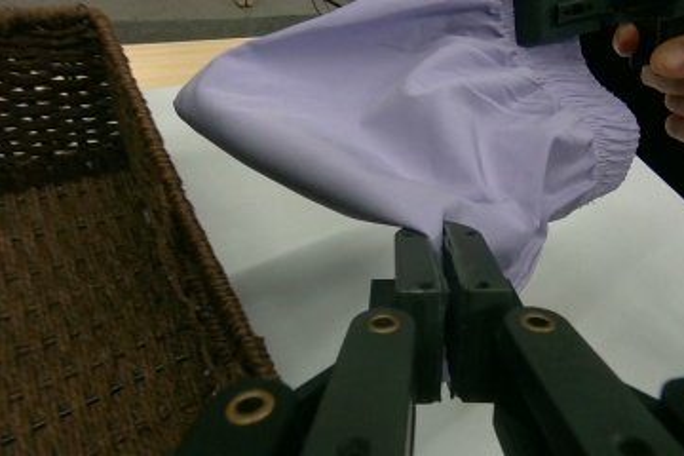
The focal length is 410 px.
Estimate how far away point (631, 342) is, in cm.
39.3
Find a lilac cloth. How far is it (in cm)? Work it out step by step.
Location: (424, 124)
Opposite edges: (264, 38), (614, 186)
Apparent span = √((614 - 264)² + (186 - 38)²) = 380 px
Physical span ≈ 16.0 cm
Depth = focal length · physical span / apparent span = 410 · 16.0 / 380 = 17.3 cm
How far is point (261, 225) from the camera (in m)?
0.339
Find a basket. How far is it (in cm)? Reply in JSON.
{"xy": [128, 339], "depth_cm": 25.6}
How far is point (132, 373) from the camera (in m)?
0.246
